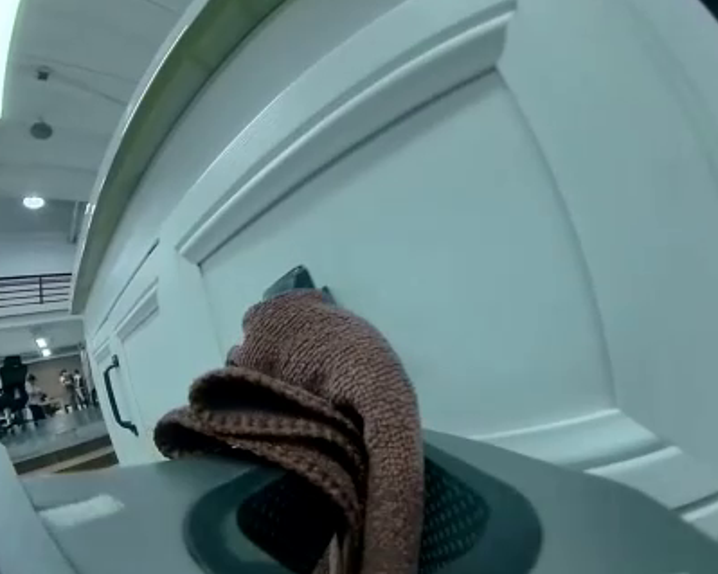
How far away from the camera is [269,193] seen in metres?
0.13

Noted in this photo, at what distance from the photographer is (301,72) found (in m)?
0.12

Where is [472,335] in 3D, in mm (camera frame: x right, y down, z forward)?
(40, 17, 89)

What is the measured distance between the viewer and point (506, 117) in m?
0.08

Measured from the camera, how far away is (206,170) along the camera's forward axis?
0.563 ft

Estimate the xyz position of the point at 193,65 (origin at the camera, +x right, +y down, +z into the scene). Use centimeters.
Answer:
(-13.1, -17.1, 16.1)

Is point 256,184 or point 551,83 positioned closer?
point 551,83

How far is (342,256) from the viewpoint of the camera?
116 mm

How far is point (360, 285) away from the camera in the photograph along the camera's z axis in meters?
0.11

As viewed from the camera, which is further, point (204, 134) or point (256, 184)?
point (204, 134)

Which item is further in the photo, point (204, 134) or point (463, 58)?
point (204, 134)

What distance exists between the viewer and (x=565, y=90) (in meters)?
0.06

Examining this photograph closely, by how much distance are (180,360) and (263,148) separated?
7.29 inches

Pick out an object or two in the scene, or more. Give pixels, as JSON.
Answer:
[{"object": "bunched reddish-brown knitted cloth", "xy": [317, 420]}]

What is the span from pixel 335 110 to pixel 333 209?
0.04 meters

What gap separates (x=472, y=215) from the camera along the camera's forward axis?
8.6 cm

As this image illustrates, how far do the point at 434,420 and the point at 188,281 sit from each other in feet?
0.60

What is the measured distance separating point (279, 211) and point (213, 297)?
0.263 ft
